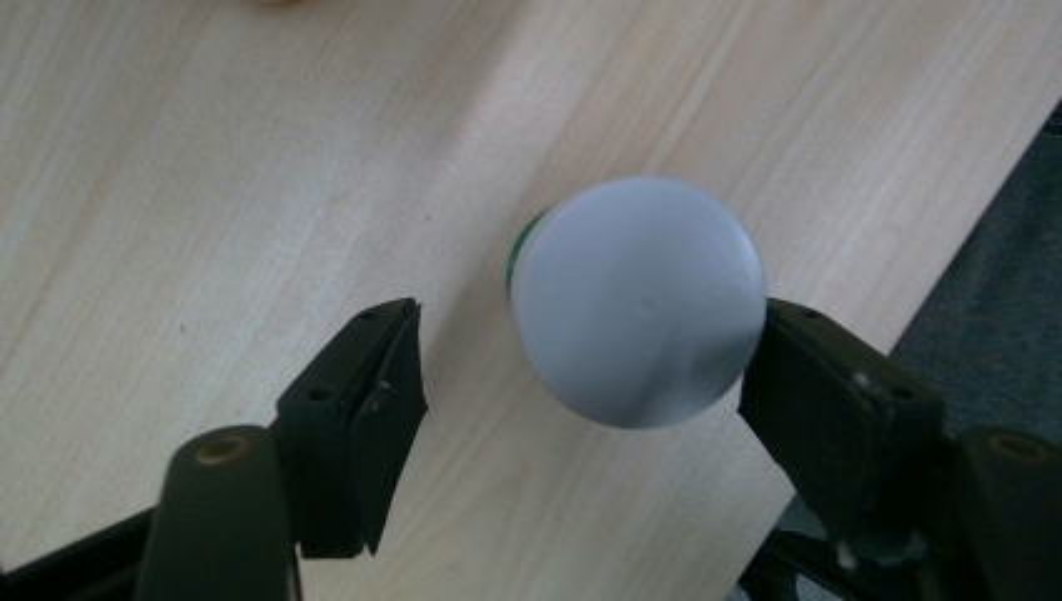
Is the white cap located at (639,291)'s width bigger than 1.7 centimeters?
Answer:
Yep.
